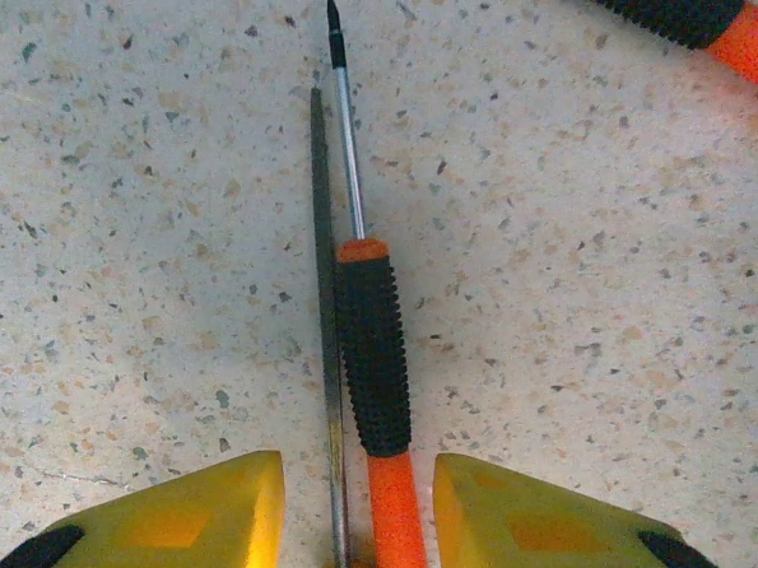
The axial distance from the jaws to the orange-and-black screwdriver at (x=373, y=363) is two centimetres.
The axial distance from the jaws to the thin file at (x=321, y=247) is four centimetres.
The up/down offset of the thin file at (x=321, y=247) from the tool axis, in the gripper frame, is three centimetres up.
